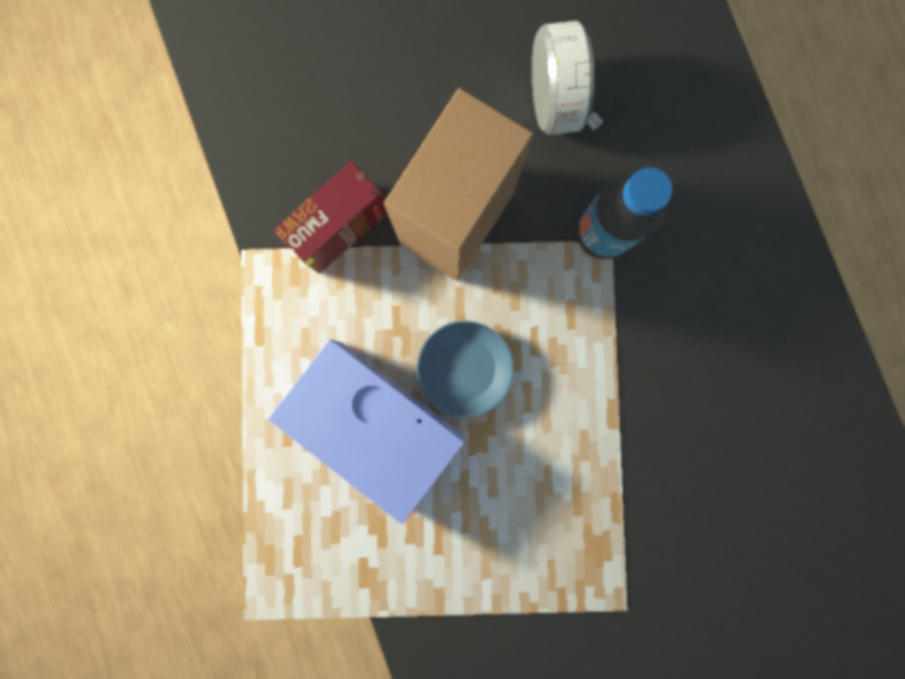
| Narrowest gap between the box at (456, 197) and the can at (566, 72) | 5.2 cm |
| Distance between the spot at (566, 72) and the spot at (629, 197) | 12.4 cm |
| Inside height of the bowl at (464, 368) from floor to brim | 1.7 cm |
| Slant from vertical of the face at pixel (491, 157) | 90° |
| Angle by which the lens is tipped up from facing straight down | 3° |
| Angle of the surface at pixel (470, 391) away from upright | 89° |
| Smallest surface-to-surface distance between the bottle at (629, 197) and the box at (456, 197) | 6.4 cm |
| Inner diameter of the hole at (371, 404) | 3.1 cm |
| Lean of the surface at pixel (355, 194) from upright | 90° |
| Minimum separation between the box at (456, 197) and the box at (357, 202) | 2.7 cm |
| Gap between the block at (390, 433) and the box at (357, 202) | 6.5 cm |
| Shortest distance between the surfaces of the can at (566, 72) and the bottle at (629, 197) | 5.9 cm |
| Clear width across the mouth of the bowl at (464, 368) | 8.0 cm |
